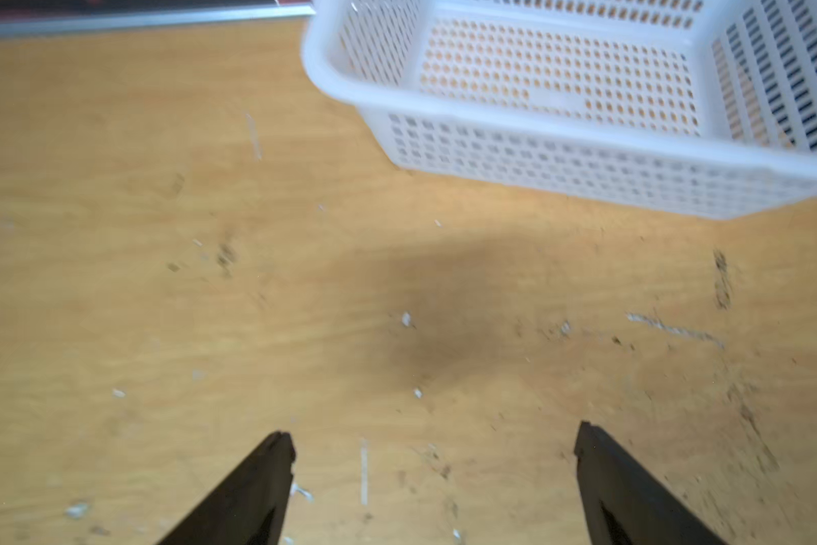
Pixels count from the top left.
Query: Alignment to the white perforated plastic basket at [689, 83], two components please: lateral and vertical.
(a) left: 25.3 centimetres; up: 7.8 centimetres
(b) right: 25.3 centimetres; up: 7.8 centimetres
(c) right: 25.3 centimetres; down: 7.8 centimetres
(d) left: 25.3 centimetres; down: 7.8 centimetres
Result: (b) right: 25.3 centimetres; up: 7.8 centimetres
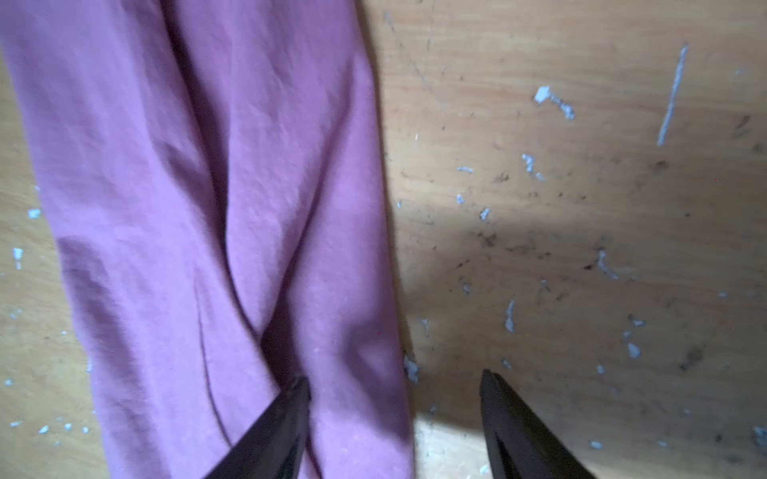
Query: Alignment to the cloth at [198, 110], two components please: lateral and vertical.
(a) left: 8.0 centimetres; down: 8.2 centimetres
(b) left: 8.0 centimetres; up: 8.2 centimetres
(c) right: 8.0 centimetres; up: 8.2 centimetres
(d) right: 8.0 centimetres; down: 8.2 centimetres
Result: (b) left: 8.0 centimetres; up: 8.2 centimetres
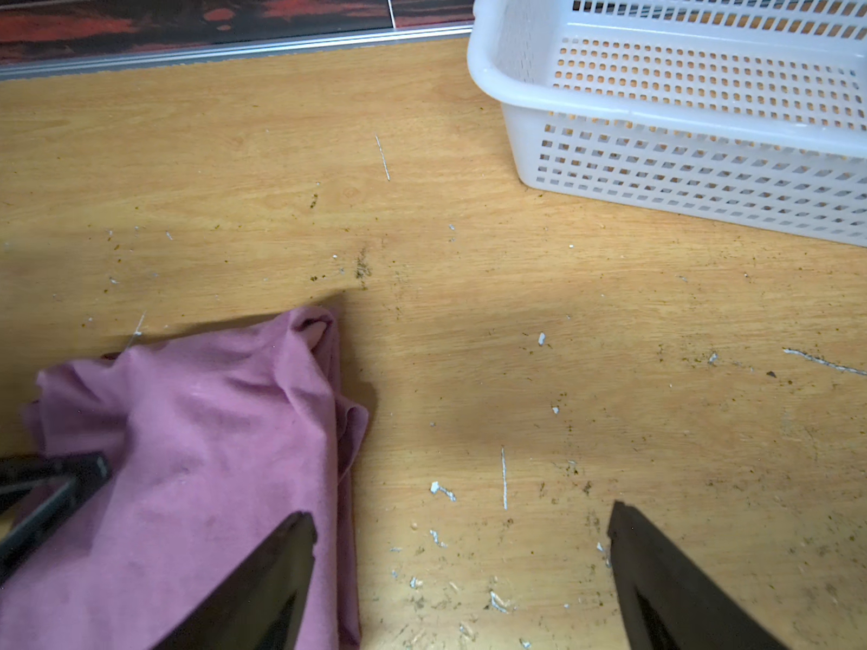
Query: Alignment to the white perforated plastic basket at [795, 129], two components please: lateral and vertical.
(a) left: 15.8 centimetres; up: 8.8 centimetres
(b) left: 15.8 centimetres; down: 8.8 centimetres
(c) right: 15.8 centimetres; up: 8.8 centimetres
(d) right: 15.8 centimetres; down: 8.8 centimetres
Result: (c) right: 15.8 centimetres; up: 8.8 centimetres
